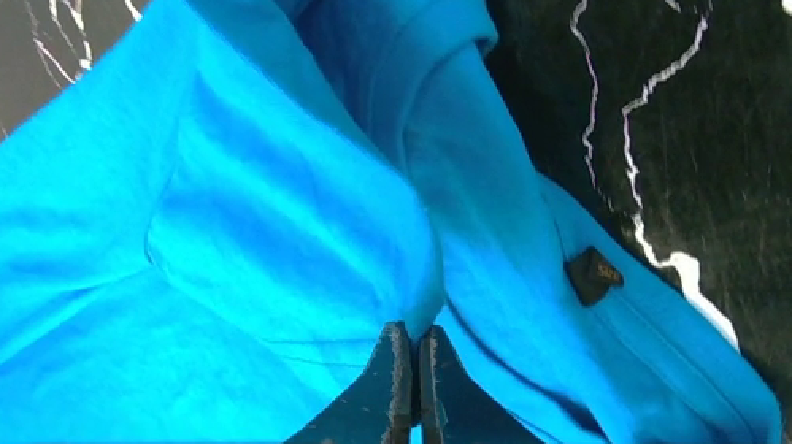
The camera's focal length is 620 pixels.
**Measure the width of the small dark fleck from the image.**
1.4 cm.

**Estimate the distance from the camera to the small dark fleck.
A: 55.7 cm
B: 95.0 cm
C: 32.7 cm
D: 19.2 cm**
D

